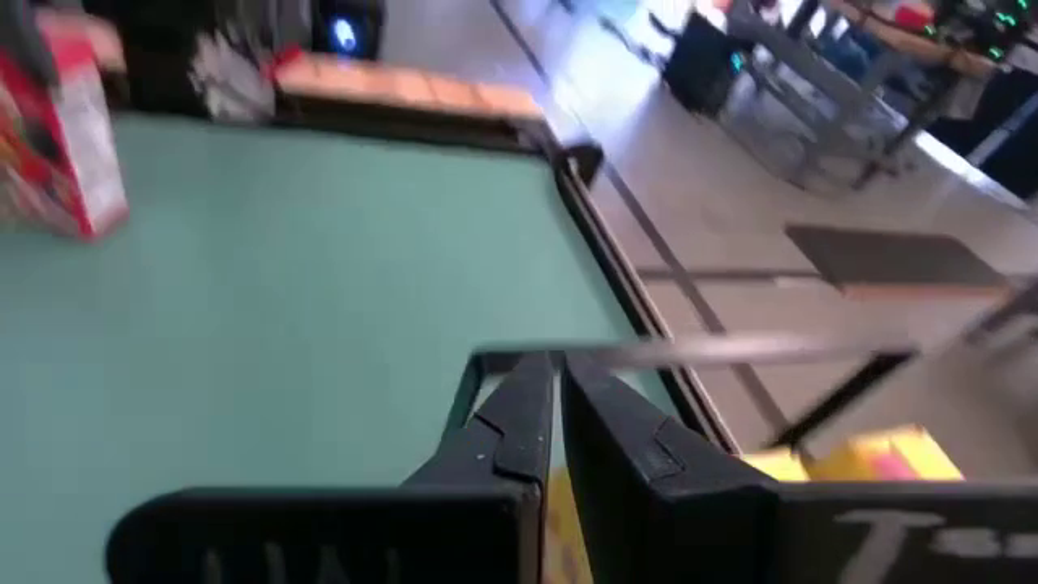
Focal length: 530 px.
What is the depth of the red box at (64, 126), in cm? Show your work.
Actual size ≈ 12.2 cm
Endpoints: (64, 38), (64, 232)
Apparent size = 232 - 38 = 194 px
Distance from the camera = focal length · actual size / apparent size = 530 · 12.2 / 194 = 33.3 cm
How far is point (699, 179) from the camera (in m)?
2.573
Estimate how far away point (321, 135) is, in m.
0.514
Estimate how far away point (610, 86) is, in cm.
308.0
